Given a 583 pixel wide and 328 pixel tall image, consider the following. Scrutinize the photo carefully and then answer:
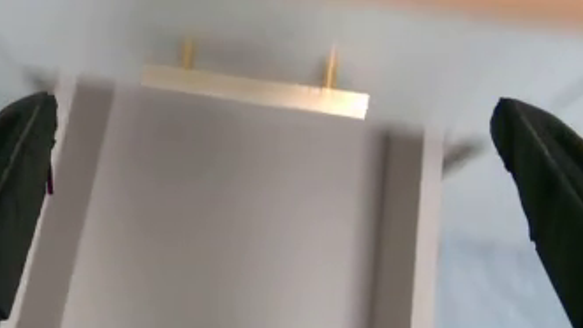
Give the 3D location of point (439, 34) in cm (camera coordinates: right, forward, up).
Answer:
(8.5, 34.2, 7.6)

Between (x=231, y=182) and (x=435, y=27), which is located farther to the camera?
(x=231, y=182)

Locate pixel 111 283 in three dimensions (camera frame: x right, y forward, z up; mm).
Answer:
(-192, 607, -126)

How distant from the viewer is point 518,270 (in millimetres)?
1038

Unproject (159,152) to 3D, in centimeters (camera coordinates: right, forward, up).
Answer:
(-14.9, 63.9, 1.3)

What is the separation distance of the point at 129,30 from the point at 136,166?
0.29m

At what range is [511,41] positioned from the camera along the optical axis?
0.34 meters

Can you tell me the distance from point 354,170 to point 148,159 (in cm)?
23.1

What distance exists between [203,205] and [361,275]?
187 mm

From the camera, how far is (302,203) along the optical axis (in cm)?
64.5

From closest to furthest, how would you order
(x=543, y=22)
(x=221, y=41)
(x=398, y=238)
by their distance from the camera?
(x=543, y=22) → (x=221, y=41) → (x=398, y=238)

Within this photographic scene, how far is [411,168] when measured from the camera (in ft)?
1.85

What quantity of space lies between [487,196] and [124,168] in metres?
0.42

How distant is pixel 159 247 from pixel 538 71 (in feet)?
1.35

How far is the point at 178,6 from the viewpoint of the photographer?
12.91 inches

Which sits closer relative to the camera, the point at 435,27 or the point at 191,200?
the point at 435,27

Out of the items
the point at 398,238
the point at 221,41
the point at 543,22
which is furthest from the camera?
the point at 398,238

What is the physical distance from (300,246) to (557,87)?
321 millimetres

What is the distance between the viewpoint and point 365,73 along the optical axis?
402mm

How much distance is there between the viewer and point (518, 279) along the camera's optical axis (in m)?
1.04

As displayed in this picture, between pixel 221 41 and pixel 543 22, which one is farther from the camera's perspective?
pixel 221 41

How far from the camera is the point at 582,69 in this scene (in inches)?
14.67

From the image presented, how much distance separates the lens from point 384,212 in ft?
2.08
